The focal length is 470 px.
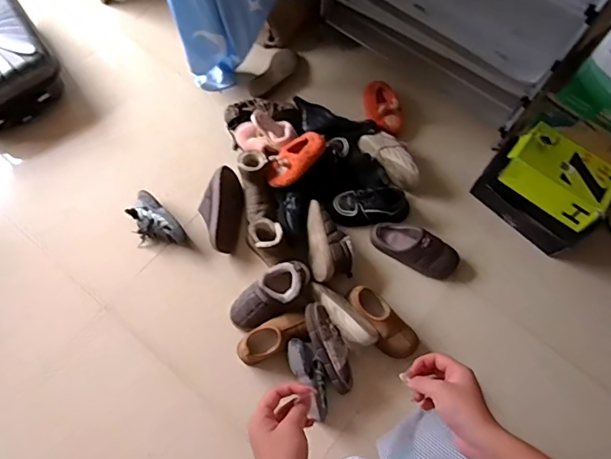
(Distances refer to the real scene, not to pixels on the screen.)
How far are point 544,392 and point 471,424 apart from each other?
48.74 inches

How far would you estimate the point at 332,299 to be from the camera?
1.386 metres

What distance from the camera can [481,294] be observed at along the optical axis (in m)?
1.559

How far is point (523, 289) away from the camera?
1.561m

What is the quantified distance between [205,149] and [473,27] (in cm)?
95.3

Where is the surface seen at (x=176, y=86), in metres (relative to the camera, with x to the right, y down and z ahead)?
(-0.495, -0.549, 1.796)

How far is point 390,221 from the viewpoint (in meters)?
1.553

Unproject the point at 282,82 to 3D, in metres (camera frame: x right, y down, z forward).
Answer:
(-0.091, -0.569, 1.816)

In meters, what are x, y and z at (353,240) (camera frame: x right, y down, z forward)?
(0.158, 0.035, 1.550)

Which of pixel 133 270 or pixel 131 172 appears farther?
pixel 131 172

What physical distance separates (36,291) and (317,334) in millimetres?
1169

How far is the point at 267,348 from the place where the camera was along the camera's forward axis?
1.349 m

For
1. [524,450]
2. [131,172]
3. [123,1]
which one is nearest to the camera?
[524,450]

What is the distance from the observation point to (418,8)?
4.525 feet

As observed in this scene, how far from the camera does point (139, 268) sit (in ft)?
4.916

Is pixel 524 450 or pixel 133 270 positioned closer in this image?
pixel 524 450

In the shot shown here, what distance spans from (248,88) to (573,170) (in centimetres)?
115.2

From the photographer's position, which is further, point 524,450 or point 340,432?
point 340,432

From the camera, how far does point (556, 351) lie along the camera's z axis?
58.88 inches

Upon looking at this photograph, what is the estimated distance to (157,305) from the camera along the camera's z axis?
1.481 m

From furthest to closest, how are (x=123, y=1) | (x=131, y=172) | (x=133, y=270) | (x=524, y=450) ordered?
(x=123, y=1) → (x=131, y=172) → (x=133, y=270) → (x=524, y=450)

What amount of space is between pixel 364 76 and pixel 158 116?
0.845 m

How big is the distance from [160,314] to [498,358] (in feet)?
3.675
